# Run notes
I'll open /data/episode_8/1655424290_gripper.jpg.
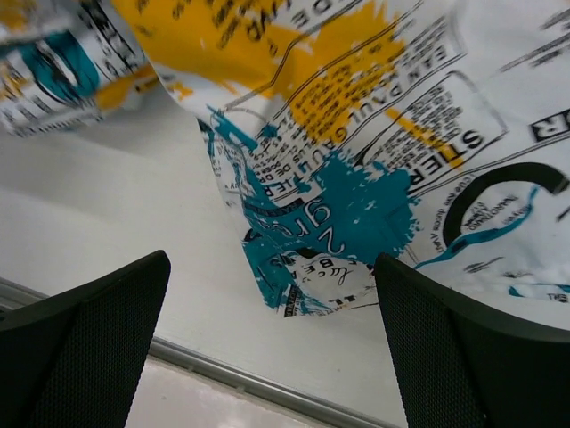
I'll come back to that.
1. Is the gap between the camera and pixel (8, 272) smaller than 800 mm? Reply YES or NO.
YES
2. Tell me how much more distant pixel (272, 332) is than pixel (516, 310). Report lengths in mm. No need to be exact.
67 mm
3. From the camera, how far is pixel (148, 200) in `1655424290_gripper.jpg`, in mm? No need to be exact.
289 mm
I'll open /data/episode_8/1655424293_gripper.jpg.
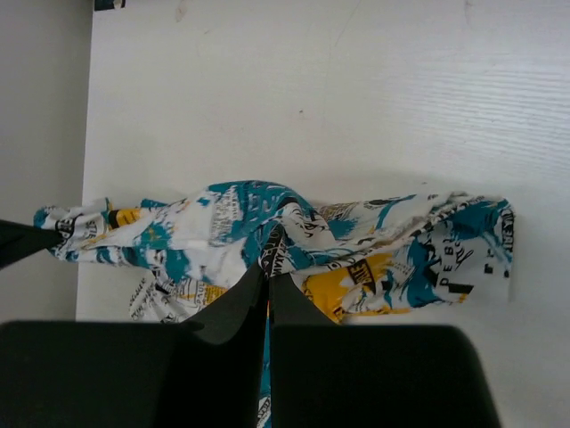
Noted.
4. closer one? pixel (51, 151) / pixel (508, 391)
pixel (508, 391)
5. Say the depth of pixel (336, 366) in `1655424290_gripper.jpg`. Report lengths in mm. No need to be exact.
302 mm
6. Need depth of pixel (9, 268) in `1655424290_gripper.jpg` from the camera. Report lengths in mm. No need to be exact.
375 mm
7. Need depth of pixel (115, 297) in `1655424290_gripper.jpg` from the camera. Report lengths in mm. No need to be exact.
102 mm
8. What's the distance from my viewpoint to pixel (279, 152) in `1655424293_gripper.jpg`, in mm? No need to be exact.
399 mm
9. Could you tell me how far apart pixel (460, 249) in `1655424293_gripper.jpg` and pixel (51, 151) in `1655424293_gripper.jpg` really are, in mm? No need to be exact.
766 mm
